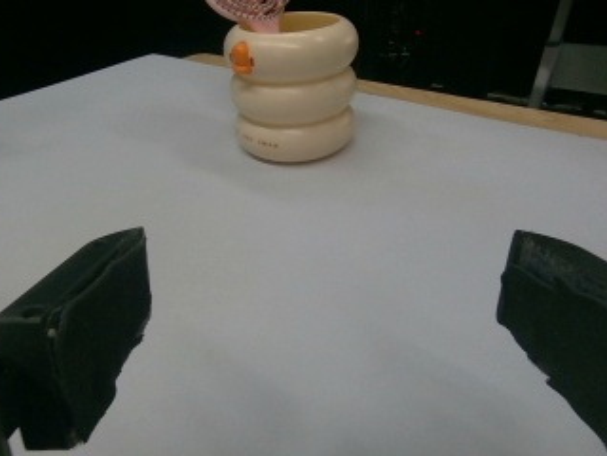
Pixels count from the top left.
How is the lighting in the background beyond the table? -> Very dark
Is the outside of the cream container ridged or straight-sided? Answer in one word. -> Ridged
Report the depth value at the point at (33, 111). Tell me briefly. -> Somewhere near 463 mm.
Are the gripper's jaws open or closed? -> Open
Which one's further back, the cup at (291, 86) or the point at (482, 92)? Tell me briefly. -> The point at (482, 92).
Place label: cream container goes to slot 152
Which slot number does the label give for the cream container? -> The label says the cream container goes to slot 152.
